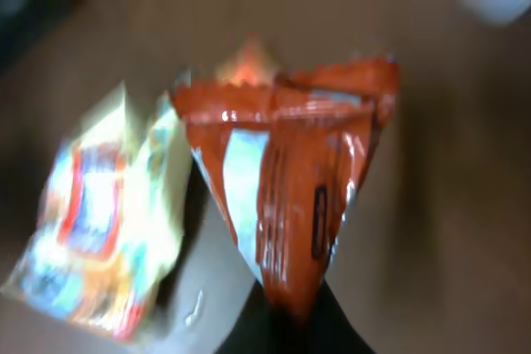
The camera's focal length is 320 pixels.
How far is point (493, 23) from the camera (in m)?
0.266
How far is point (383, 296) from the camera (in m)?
0.260
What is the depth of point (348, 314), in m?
0.262
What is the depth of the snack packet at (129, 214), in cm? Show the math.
Actual span: about 11.1 cm
Edges: (48, 181), (182, 236)
Span in pixels = sqrt((182 - 48)^2 + (236 - 181)^2) = 145 px
Distance from the camera = focal length * actual span / span in pixels = 320 * 11.1 / 145 = 24.5 cm
